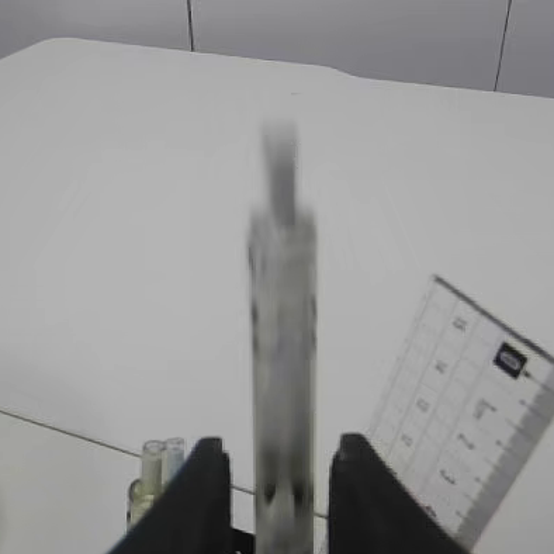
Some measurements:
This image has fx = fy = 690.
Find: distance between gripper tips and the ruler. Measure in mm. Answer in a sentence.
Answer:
The ruler sits 37 millimetres from the gripper's fingertips.
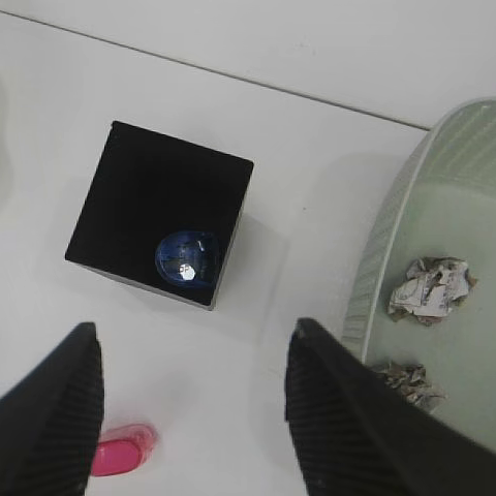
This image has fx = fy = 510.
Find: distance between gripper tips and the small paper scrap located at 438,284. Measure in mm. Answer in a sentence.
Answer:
The small paper scrap located at 438,284 sits 228 millimetres from the gripper's fingertips.
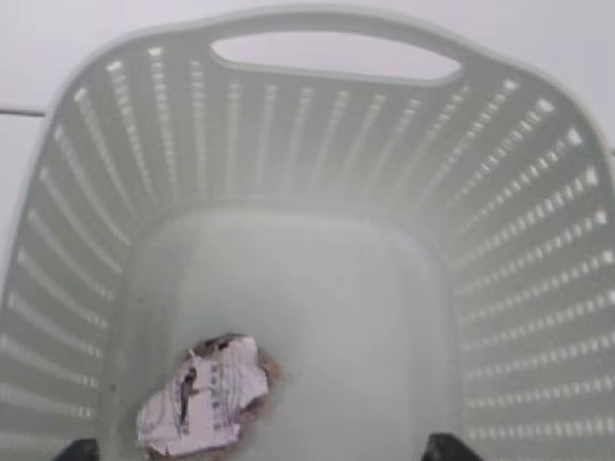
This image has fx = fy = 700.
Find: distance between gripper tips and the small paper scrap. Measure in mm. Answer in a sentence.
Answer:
The small paper scrap sits 106 millimetres from the gripper's fingertips.
